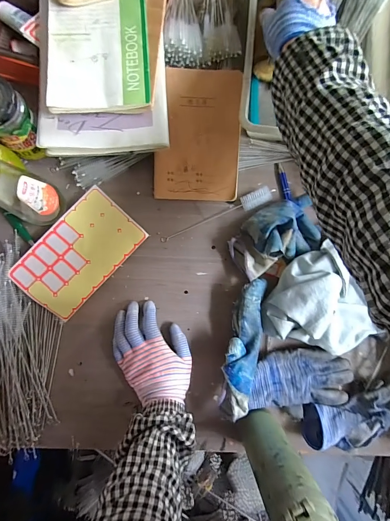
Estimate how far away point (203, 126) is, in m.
0.47
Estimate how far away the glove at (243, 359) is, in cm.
46.3
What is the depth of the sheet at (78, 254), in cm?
47.6
